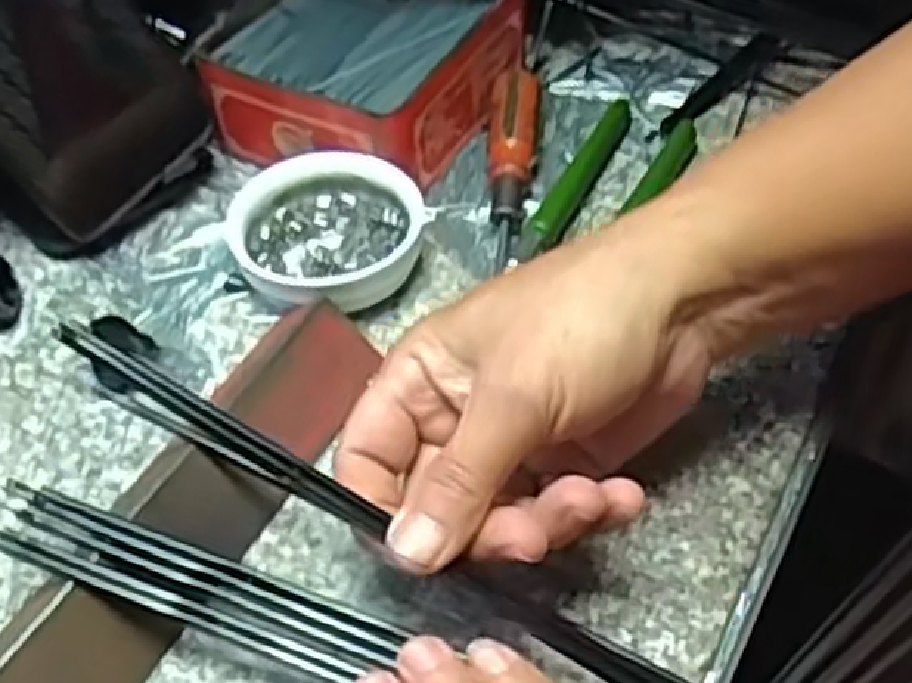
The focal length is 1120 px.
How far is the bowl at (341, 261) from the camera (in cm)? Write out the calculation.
Edges: (224, 221), (429, 221)
Actual size ≈ 7.8 cm
Apparent size = 429 − 224 = 205 px
Depth = focal length × actual size / apparent size = 1120 × 7.8 / 205 = 42.6 cm
